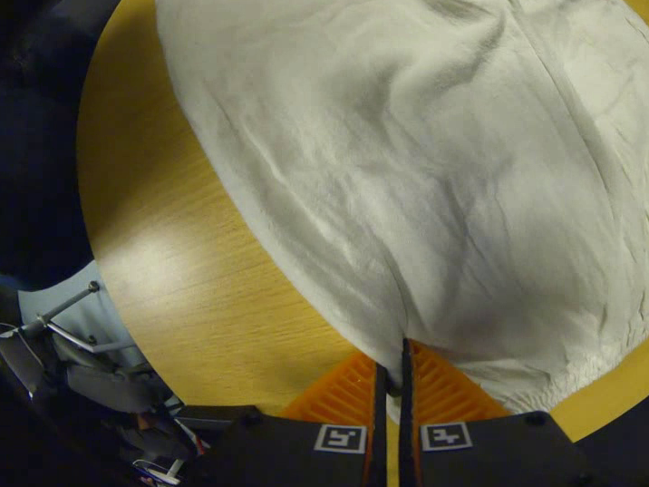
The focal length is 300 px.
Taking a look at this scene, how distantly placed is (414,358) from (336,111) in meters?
0.13

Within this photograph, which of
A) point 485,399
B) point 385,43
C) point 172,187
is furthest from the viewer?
point 172,187

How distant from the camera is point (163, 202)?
0.493 ft

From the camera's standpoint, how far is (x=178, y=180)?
14.5cm

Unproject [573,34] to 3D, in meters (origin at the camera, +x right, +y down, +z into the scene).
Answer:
(0.151, -0.157, 0.084)

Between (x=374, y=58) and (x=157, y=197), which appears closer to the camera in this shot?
(x=374, y=58)

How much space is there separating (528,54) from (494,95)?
1.76 inches

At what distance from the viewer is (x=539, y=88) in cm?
9.7

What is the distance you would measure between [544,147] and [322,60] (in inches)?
4.83

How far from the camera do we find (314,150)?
0.413ft

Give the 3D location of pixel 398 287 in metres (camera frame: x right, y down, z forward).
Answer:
(0.033, 0.023, 0.126)

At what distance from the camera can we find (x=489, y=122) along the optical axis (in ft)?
0.35

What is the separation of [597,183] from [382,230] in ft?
0.39

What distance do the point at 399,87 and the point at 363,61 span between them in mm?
24

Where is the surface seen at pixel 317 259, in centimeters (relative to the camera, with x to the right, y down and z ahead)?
(-0.3, 0.8, 13.1)

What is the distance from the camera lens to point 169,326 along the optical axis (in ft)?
0.55

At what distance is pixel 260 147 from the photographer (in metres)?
0.13

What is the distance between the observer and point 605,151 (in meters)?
0.09

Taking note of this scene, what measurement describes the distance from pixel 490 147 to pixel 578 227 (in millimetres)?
66

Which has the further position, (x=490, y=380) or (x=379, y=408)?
(x=490, y=380)

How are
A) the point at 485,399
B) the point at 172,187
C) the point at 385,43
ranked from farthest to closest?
1. the point at 172,187
2. the point at 385,43
3. the point at 485,399

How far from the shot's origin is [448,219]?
0.12m
